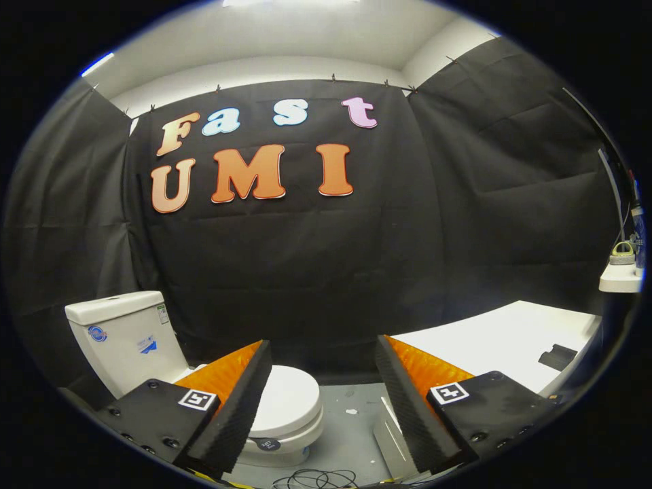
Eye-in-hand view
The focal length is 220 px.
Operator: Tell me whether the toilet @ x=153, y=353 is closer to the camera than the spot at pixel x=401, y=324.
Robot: yes
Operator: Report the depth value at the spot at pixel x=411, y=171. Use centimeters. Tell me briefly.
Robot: Somewhere near 116.0 centimetres.
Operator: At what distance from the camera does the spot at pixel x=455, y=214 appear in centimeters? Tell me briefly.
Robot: Depth: 111.0 centimetres.
